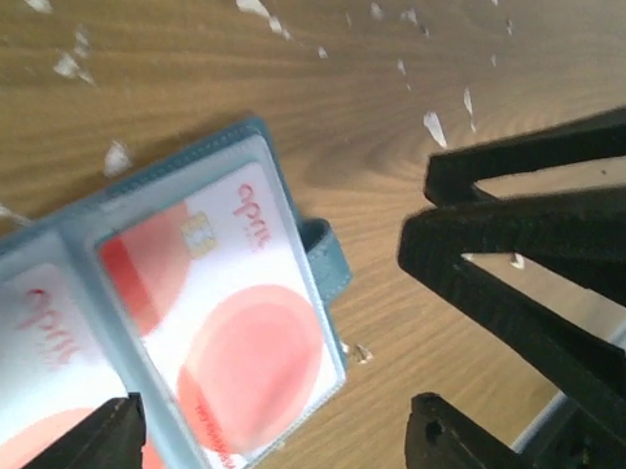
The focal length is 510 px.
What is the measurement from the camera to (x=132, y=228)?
126 millimetres

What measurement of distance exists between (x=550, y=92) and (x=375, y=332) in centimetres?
21.8

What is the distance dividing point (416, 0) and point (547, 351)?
6.59 inches

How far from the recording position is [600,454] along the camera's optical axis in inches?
14.92

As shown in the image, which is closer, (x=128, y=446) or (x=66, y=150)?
(x=128, y=446)

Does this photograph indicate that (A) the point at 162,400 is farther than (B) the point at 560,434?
No

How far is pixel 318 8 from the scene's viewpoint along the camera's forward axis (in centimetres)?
18.6

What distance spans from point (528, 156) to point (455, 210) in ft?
0.126

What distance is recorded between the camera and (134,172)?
138 millimetres

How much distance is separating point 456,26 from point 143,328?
210 millimetres

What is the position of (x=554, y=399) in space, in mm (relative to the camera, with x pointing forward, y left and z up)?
(384, -176, -121)

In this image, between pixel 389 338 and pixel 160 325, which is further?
pixel 389 338

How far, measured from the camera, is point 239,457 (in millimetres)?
156

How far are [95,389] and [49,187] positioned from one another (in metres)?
0.052

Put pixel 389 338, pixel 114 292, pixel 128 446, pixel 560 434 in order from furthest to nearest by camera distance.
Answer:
pixel 560 434 → pixel 389 338 → pixel 114 292 → pixel 128 446

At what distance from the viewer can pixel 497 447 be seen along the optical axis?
0.071 metres

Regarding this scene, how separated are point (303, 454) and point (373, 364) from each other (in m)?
0.050

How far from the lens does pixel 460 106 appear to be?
26.2 centimetres

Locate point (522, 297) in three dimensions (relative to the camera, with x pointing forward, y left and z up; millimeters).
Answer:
(133, -53, -16)

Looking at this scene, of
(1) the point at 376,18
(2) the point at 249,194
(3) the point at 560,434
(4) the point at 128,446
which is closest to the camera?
(4) the point at 128,446

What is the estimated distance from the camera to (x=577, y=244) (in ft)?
0.362

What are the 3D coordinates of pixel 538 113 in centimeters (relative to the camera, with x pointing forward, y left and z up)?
(32.9, -14.0, 7.5)

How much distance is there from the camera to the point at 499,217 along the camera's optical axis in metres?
0.118
